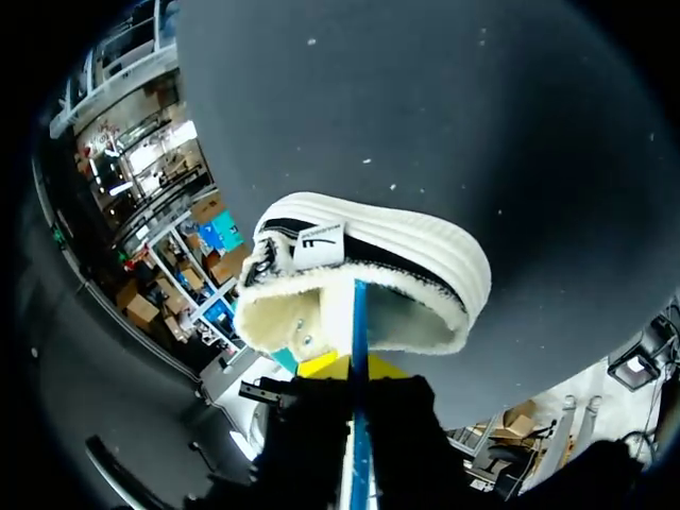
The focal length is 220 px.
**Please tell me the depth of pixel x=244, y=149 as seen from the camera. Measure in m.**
0.227

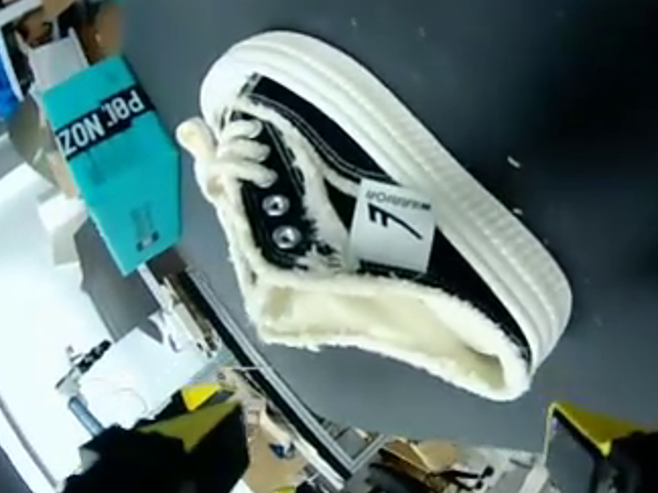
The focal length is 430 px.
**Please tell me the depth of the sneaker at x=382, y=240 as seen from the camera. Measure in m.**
0.186

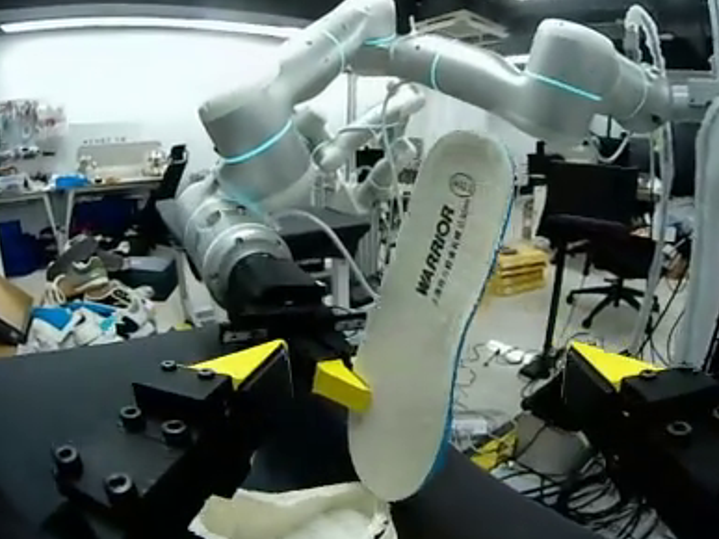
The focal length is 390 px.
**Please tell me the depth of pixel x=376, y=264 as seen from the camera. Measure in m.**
2.162

